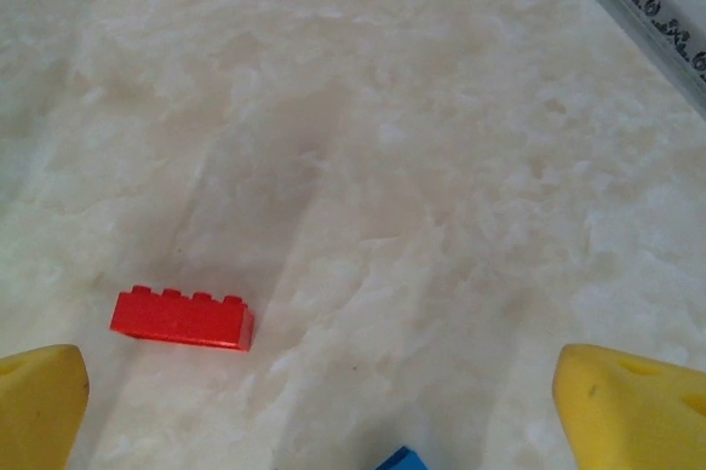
How far would the fingers have to move in a straight line to touch the red brick? 6 inches.
